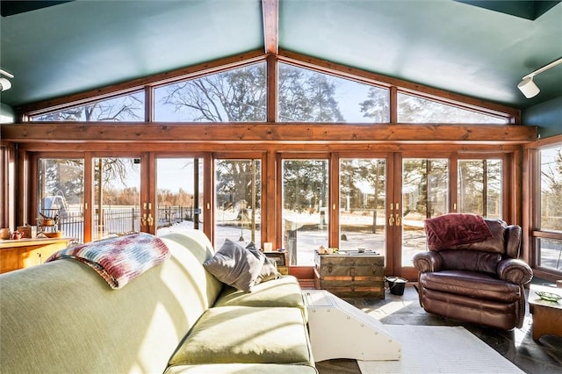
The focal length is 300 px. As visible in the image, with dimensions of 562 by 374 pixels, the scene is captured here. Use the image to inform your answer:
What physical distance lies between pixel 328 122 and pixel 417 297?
2.64 m

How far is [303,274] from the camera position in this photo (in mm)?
4469

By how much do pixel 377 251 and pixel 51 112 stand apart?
5.27m

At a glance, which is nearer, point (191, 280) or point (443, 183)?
point (191, 280)

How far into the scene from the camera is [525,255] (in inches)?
167

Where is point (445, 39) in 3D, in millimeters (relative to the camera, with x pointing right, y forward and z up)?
(1697, 3049, 1525)

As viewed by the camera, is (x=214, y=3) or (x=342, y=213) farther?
(x=342, y=213)

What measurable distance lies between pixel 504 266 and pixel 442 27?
2453 mm

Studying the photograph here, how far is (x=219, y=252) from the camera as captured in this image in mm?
2695

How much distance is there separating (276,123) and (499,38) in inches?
101

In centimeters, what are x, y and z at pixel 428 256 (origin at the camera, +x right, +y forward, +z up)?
(166, 333, -79)

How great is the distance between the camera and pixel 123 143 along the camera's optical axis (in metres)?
4.47

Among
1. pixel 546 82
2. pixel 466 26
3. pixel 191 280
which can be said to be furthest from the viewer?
pixel 546 82

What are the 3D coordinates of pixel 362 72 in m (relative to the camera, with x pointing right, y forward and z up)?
(1.21, 4.42, 1.71)

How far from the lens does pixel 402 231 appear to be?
4.55 metres

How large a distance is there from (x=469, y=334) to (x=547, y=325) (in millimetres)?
611

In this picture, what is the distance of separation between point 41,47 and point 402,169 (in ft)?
15.5

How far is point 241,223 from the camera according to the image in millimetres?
4547

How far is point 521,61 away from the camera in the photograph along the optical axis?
3.14m

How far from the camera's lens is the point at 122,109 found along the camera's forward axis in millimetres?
4375

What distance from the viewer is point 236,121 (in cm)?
430

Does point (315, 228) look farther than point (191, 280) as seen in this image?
Yes

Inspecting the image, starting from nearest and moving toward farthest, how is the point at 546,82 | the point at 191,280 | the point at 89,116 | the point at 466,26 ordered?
the point at 191,280 → the point at 466,26 → the point at 546,82 → the point at 89,116
